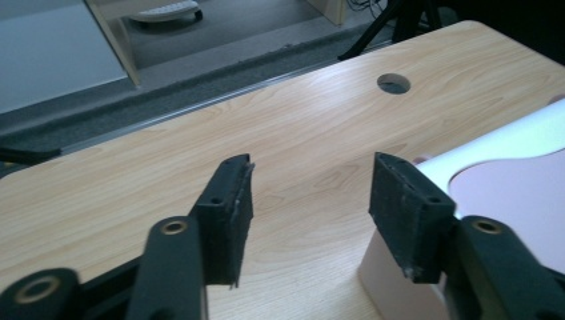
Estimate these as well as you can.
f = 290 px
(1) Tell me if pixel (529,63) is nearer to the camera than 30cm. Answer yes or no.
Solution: no
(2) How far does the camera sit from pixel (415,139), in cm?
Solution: approx. 37.0cm
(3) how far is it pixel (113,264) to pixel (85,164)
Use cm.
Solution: approx. 15.2cm
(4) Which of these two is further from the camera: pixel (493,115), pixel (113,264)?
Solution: pixel (493,115)
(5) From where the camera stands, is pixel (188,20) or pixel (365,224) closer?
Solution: pixel (365,224)
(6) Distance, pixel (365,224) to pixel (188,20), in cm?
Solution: approx. 189.4cm
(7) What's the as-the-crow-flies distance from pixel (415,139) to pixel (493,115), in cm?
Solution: approx. 12.2cm
